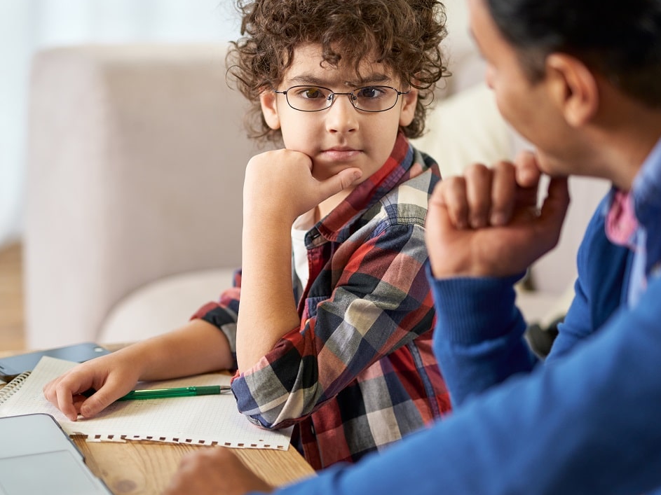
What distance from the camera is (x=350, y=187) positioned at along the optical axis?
1.24m

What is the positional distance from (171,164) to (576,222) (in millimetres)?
900

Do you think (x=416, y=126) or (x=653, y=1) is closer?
(x=653, y=1)

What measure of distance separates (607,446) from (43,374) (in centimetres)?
74

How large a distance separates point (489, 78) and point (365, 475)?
0.32 metres

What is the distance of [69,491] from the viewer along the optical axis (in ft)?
2.76

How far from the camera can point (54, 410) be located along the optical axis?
1076 mm

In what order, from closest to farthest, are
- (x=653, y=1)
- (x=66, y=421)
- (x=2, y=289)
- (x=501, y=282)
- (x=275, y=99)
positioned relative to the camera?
(x=653, y=1) → (x=501, y=282) → (x=66, y=421) → (x=275, y=99) → (x=2, y=289)

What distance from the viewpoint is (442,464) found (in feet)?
2.16

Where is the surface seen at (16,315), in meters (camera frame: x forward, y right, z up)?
(3.38, -1.02, -0.22)

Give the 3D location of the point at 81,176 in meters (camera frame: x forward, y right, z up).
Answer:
(2.34, -0.56, 0.16)

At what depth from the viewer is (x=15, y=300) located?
352 cm

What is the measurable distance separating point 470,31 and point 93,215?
5.41ft

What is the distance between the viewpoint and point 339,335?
3.65 ft

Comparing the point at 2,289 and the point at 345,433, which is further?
the point at 2,289

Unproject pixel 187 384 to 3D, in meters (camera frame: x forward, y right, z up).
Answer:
(1.18, -0.16, -0.16)

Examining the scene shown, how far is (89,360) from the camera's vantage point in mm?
1146

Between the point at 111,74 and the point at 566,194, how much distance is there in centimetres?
159

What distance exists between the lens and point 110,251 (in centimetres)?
230

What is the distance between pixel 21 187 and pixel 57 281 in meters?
1.63

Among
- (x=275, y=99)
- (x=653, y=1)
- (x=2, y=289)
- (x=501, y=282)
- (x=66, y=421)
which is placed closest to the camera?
(x=653, y=1)

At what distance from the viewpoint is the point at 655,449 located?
629 mm

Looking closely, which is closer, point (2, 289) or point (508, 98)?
point (508, 98)
